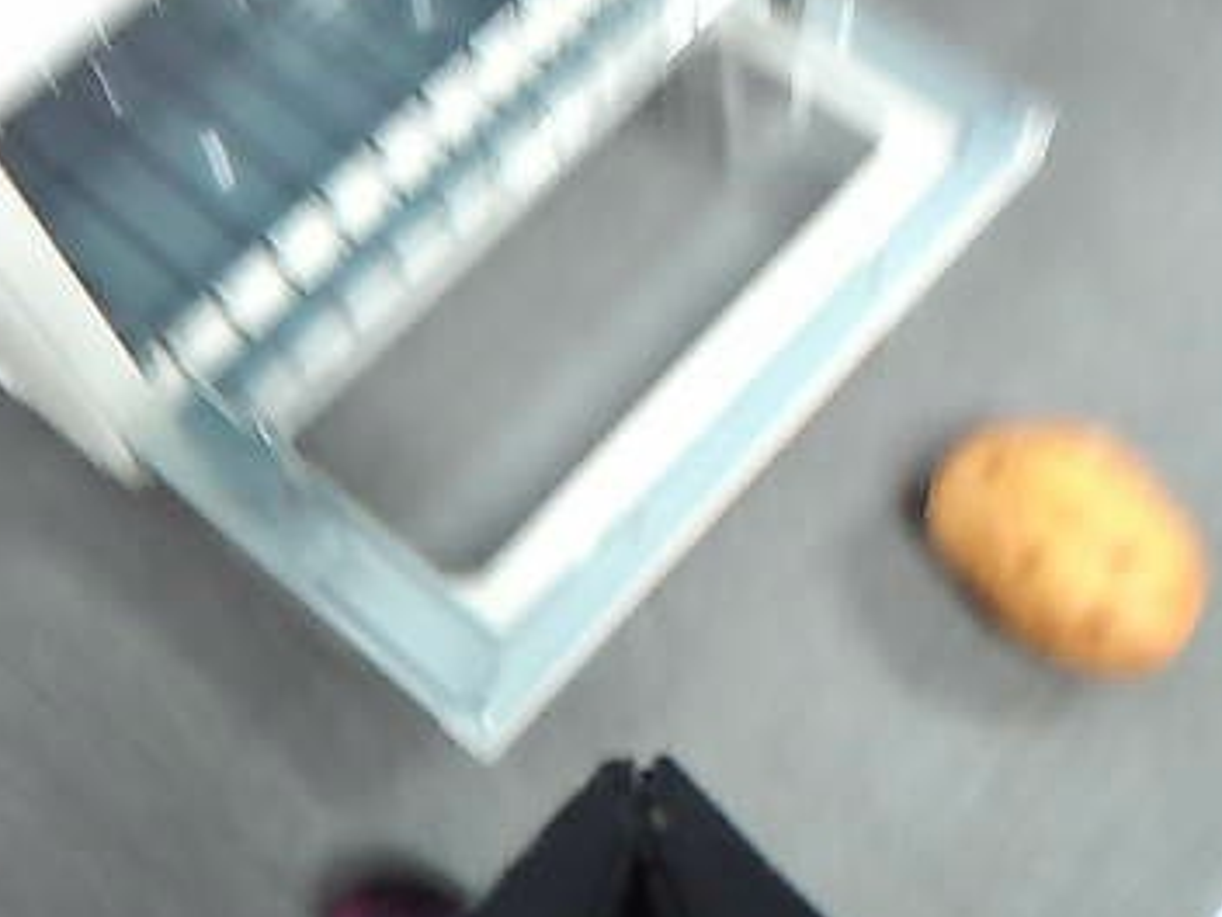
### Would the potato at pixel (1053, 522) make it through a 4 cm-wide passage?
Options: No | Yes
No

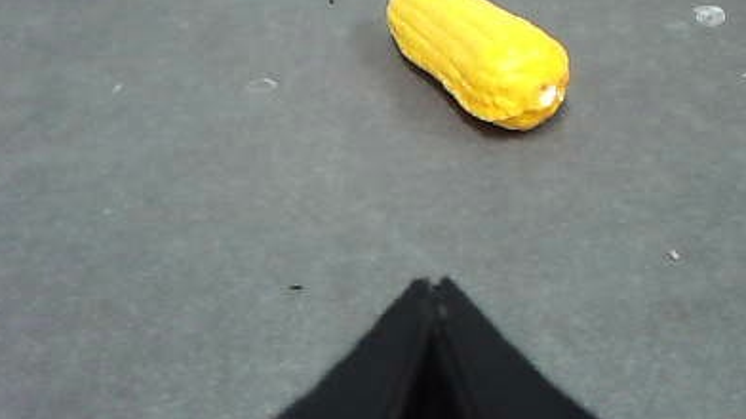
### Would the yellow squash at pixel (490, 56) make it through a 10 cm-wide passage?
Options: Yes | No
Yes

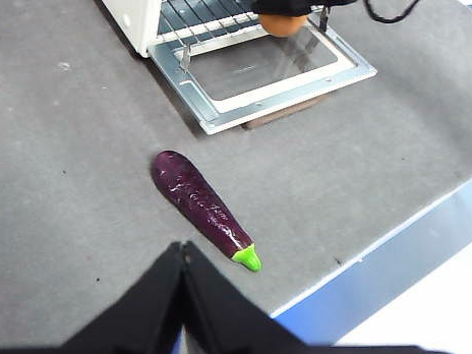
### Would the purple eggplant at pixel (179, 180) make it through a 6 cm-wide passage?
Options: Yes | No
Yes

